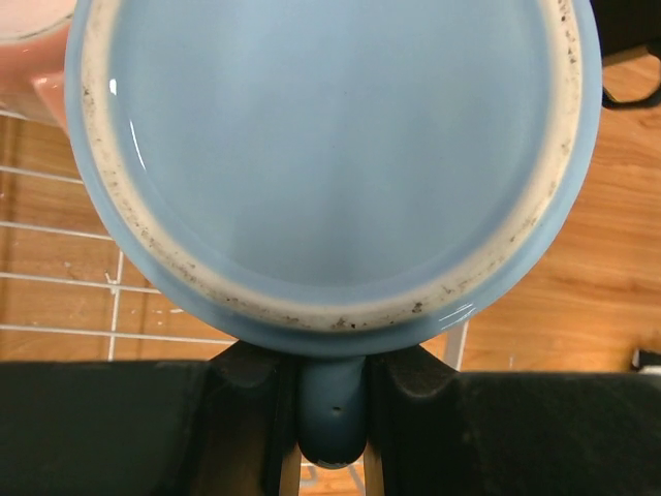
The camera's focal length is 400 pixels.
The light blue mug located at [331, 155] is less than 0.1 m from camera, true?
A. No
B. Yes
B. Yes
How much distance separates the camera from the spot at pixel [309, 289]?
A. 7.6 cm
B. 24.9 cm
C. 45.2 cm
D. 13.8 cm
A. 7.6 cm
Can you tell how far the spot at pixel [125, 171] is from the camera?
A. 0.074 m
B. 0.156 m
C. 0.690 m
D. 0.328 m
A. 0.074 m
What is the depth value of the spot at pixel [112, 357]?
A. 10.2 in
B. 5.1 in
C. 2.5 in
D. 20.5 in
A. 10.2 in
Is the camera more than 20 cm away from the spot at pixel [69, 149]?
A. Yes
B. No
A. Yes
